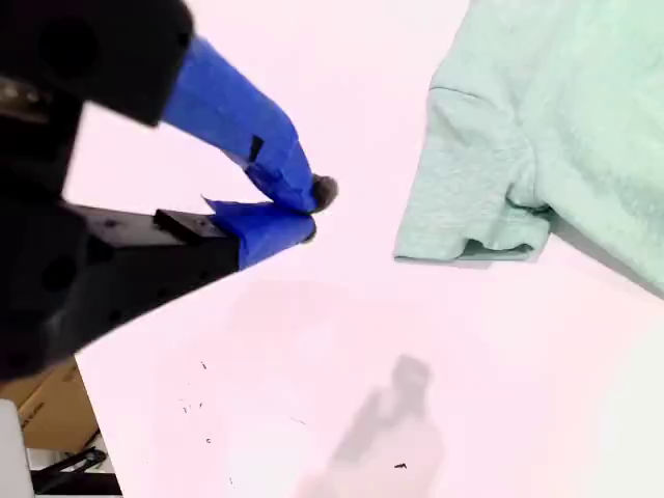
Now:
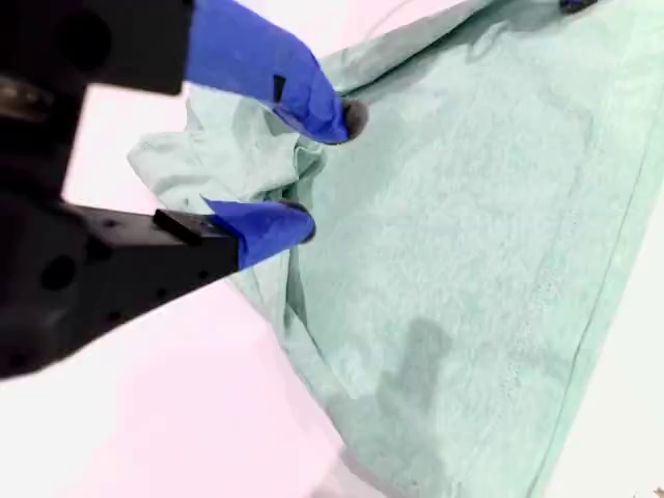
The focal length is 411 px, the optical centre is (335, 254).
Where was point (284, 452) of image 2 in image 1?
[531, 396]
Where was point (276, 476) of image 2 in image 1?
[513, 419]
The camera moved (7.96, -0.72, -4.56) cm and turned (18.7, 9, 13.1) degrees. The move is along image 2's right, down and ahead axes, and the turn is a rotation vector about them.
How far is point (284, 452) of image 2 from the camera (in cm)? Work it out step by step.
In image 1: (531, 396)
Lens distortion: small
Without the rotation = (531, 396) rotated by (-18.7, -9, -13.1) degrees = (526, 503)
Parallax in x = 526 - 284 = 242 px
Pixels from centre = 526 - 335 = 191 px
Depth = (focal length · move right - pixels from centre · move ahead) / parallax = (411 · 7.96 - 191 · (-4.56)) / 242 = (3271.56 - (-870.96)) / 242 = 4142.52 / 242 = 17.1 cm
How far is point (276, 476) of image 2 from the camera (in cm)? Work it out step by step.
In image 1: (513, 419)
Lens distortion: small
Without the rotation = (513, 419) rotated by (-18.7, -9, -13.1) degrees = (518, 538)
Parallax in x = 518 - 276 = 242 px
Pixels from centre = 518 - 335 = 183 px
Depth = (focal length · move right - pixels from centre · move ahead) / parallax = (411 · 7.96 - 183 · (-4.56)) / 242 = (3271.56 - (-834.48)) / 242 = 4106.04 / 242 = 17.0 cm
